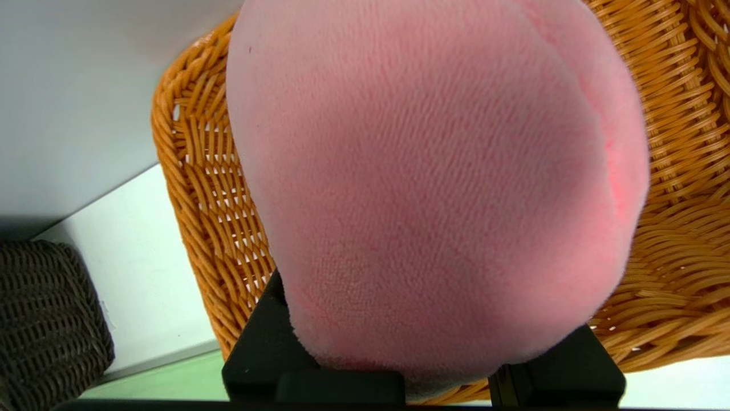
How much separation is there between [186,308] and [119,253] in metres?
0.09

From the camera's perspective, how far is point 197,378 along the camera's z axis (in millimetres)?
314

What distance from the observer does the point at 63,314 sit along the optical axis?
0.33 metres

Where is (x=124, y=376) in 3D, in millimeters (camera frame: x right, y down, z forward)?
(-230, 159, 346)

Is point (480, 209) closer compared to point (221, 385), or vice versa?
point (480, 209)

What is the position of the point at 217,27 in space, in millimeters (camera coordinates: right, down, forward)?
(-79, -95, 193)

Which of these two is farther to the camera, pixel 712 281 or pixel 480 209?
pixel 712 281

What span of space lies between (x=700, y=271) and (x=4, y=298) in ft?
1.45

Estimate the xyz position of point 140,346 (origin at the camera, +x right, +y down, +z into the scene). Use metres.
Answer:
(-0.212, 0.128, 0.340)

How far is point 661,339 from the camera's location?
12.3cm

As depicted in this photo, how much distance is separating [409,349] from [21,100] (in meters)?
0.25

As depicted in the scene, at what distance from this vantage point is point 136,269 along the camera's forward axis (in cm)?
33.9

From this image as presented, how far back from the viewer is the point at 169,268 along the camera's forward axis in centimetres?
32.4

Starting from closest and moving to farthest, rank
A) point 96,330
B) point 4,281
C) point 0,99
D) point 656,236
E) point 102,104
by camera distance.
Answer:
point 656,236, point 0,99, point 102,104, point 4,281, point 96,330

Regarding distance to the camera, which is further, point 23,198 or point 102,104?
point 23,198

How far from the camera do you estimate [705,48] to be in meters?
0.17

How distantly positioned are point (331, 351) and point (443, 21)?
5.6 cm

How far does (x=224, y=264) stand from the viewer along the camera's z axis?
0.20 metres

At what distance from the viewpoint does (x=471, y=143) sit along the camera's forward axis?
0.166 feet

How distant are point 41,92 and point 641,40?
1.011 feet

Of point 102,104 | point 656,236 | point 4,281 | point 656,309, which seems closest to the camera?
point 656,309

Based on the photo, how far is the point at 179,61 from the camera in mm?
200

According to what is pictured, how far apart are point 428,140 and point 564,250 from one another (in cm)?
2.7
